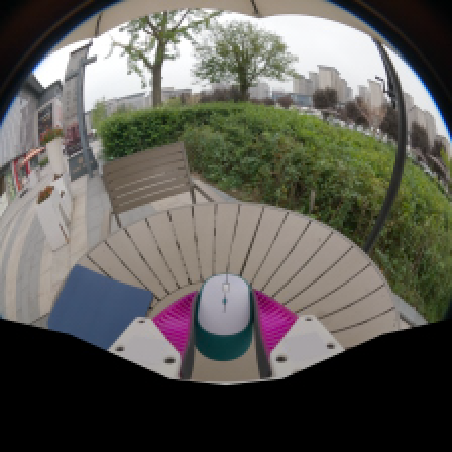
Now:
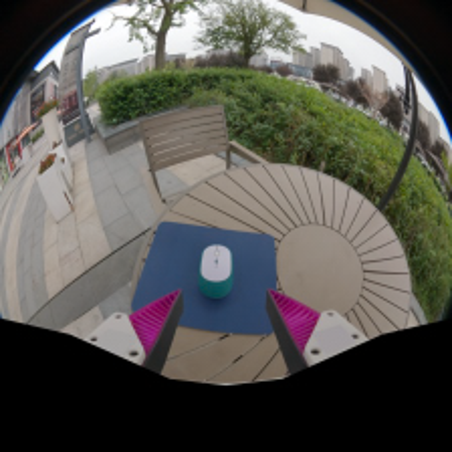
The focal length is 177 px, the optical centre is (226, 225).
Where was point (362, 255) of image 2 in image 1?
hidden
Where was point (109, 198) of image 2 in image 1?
[99, 236]
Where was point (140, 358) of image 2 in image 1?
on the gripper
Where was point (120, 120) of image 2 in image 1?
[116, 157]
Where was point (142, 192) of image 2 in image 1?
hidden
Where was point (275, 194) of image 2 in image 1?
[186, 241]
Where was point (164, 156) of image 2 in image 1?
[126, 199]
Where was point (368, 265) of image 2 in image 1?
hidden
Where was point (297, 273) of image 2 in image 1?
hidden
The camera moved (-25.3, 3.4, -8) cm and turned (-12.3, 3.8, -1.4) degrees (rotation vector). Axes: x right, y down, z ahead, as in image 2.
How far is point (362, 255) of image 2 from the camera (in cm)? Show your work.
Match in image 1: hidden, so can't triangulate
Depth by eye ~ 35.1 cm
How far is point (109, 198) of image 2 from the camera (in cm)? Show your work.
Match in image 1: (99, 236)
Lens distortion: too large to triangulate
Depth by eye ~ 146.5 cm
